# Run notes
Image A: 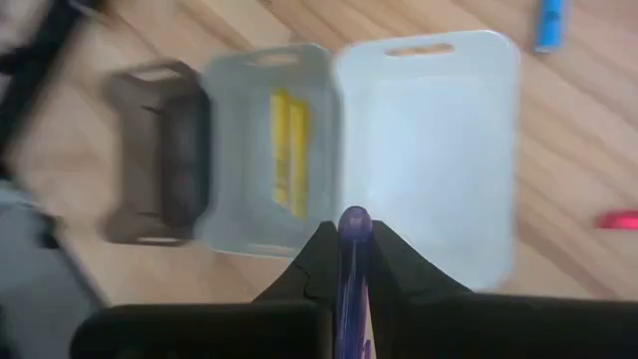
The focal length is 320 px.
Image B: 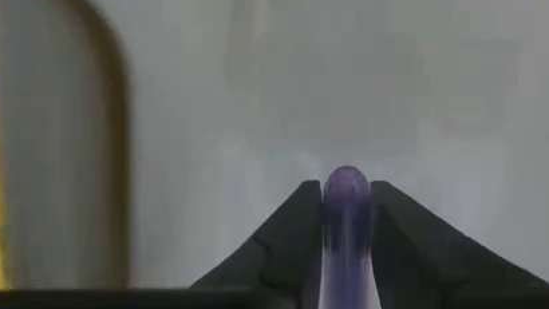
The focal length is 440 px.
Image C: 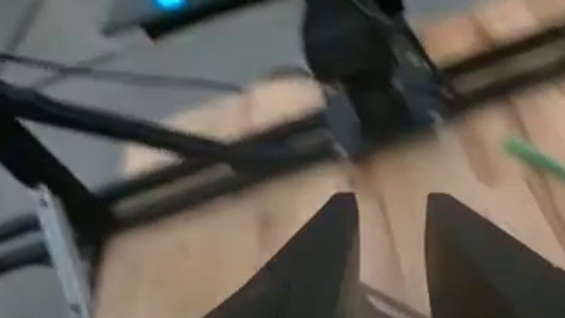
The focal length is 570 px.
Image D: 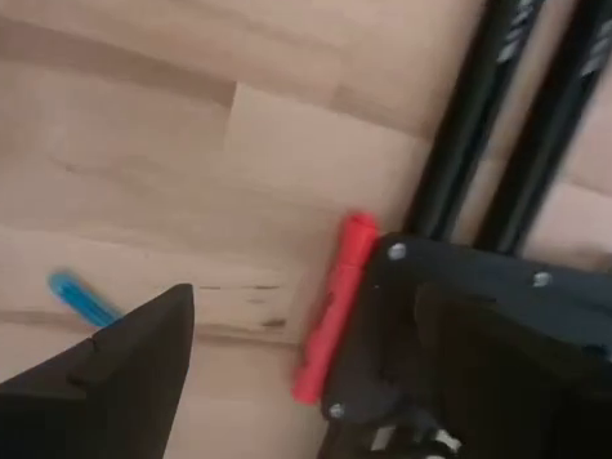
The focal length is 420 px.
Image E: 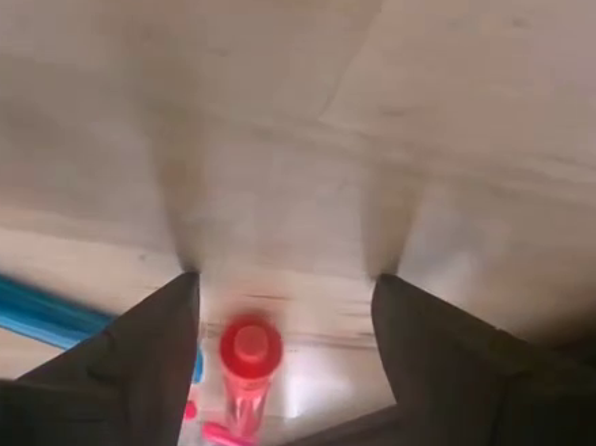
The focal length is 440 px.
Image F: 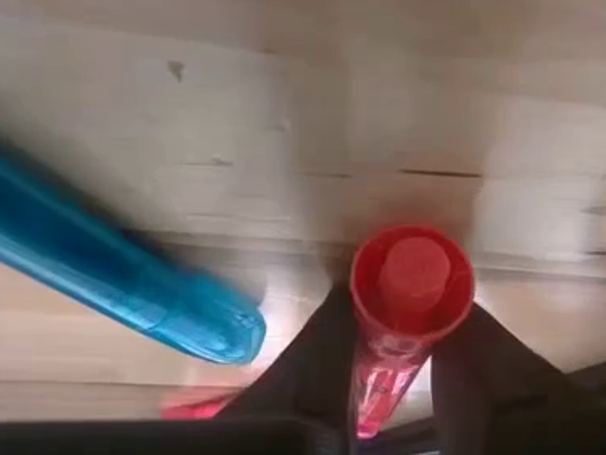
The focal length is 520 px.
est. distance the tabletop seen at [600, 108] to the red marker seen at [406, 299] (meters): 0.039
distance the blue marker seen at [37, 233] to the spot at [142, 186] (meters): 0.017
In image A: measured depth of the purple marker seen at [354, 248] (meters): 0.096
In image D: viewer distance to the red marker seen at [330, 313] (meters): 0.244
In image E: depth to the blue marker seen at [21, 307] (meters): 0.106
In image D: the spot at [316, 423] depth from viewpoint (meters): 0.289
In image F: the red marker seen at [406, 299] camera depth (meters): 0.081
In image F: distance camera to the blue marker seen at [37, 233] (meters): 0.076
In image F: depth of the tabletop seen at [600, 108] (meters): 0.056
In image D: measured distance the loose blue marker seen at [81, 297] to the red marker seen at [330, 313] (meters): 0.136
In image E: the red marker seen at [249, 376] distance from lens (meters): 0.122
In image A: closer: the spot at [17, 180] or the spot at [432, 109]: spot at [432, 109]
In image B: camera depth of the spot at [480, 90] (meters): 0.118
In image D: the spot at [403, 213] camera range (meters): 0.257
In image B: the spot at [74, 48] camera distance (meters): 0.124
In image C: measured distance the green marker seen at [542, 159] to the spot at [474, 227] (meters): 0.489
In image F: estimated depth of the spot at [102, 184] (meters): 0.072
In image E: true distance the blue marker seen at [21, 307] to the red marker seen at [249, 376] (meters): 0.063
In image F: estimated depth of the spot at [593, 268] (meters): 0.097
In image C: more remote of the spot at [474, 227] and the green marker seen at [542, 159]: green marker seen at [542, 159]
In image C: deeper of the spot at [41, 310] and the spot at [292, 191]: spot at [41, 310]
